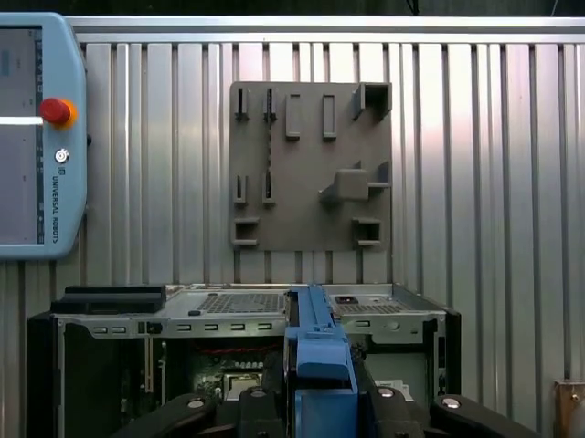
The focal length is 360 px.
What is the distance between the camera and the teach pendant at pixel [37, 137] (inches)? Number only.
16.8

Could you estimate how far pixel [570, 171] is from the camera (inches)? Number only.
18.9

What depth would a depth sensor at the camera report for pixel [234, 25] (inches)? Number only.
18.5

